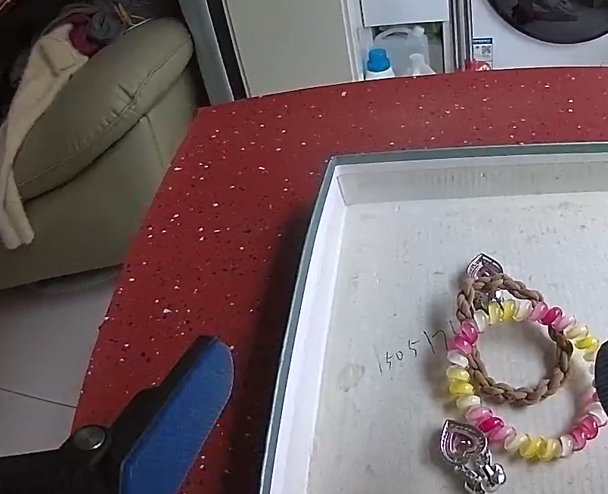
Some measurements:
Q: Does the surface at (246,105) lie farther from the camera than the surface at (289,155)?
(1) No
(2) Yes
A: 2
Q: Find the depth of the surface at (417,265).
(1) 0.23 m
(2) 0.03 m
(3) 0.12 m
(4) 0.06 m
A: 1
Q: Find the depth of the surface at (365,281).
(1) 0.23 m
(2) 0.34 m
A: 1
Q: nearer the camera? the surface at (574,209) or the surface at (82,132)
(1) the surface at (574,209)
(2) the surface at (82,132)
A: 1
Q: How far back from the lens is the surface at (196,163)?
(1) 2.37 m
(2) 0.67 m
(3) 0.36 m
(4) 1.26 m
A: 3
